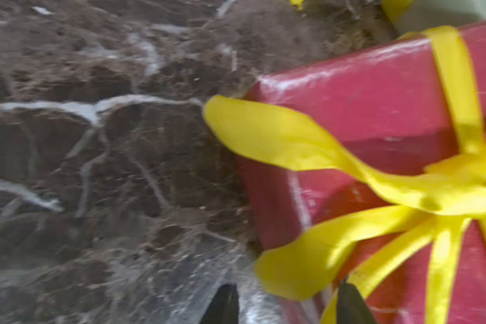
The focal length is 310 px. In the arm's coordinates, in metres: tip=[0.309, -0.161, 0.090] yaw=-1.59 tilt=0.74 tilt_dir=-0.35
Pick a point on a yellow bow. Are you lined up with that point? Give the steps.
Yellow bow: pixel (437, 200)
Spot straight below the gripper: (264, 279)
Error right in the picture ~ 0.051 m
Error up in the picture ~ 0.029 m
Picture right, in the arm's axes = (cos(yaw), sin(yaw)) = (cos(-1.59), sin(-1.59)) = (-0.019, -1.000)
Picture up, in the arm's axes = (-sin(yaw), cos(yaw)) = (1.000, -0.019)
Move = error right * picture right + error up * picture up = 0.051 * (-0.019, -1.000) + 0.029 * (1.000, -0.019) = (0.028, -0.052) m
Goal = tip + move = (0.309, -0.161) + (0.028, -0.052) = (0.337, -0.213) m
Length of the move = sqrt(0.028**2 + (-0.052)**2) = 0.059 m
Lined up (within 0.02 m)? 0.059 >= 0.02, so no
